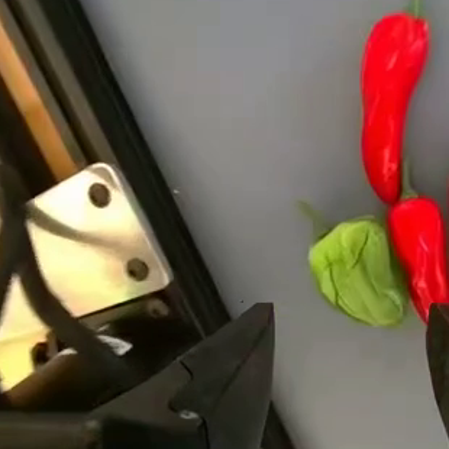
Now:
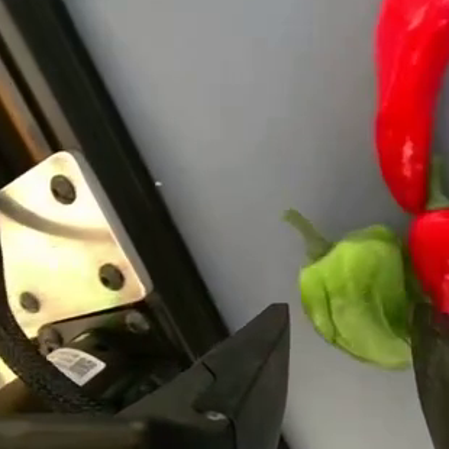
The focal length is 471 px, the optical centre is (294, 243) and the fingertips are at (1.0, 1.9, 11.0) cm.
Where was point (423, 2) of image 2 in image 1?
[395, 50]
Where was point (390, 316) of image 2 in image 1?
[378, 281]
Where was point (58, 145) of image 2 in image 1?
[95, 157]
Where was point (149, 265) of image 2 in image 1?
[170, 259]
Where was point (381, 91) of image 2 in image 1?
[366, 113]
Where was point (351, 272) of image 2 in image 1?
[347, 247]
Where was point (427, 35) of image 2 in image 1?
[398, 74]
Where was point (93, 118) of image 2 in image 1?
[121, 132]
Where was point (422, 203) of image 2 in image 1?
[396, 195]
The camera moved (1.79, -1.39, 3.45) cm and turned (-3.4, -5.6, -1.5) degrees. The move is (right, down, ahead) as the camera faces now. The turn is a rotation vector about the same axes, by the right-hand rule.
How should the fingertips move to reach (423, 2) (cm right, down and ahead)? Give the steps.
In image 1: (395, 50)
Lens distortion: small
Without the rotation = (395, 50) rotated by (3.4, 5.6, 1.5) degrees = (454, 14)
Shift in x = 454 - 423 = 31 px
Pixels from centre = 454 - 294 = 160 px
Depth = (focal length * move right - pixels from centre * move ahead) / shift = (471 * 1.79 - 160 * 3.45) / 31 = (843.09 - 552) / 31 = 291.09 / 31 = 9.4 cm
Right of the camera = (x - centre x) * depth / focal length = (423 - 294) * 9.4 / 471 = 2.6 cm
Down from the camera = (y - centre y) * depth / focal length = (2 - 243) * 9.4 / 471 = -4.8 cm
Offset = (right, down, depth) - fingertips = (2.6, -4.8, 9.4) - (1.0, 1.9, 11.0) = (1.6, -6.7, -1.6) cm
Between the fingers? no
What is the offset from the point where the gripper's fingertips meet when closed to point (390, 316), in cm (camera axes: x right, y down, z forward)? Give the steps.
In image 1: (378, 281)
Lens distortion: small
Without the rotation = (378, 281) rotated by (3.4, 5.6, 1.5) degrees = (425, 256)
Shift in y = 256 - 316 = -60 px
Pixels from centre = 256 - 243 = 13 px
Depth = (focal length * move down - pixels from centre * move ahead) / shift = (471 * (-1.39) - 13 * 3.45) / (-60) = (-654.69 - 44.85) / (-60) = -699.54 / (-60) = 11.7 cm
Right of the camera = (x - centre x) * depth / focal length = (390 - 294) * 11.7 / 471 = 2.4 cm
Down from the camera = (y - centre y) * depth / focal length = (316 - 243) * 11.7 / 471 = 1.8 cm
Offset = (right, down, depth) - fingertips = (2.4, 1.8, 11.7) - (1.0, 1.9, 11.0) = (1.4, -0.1, 0.7) cm
Between the fingers? maybe
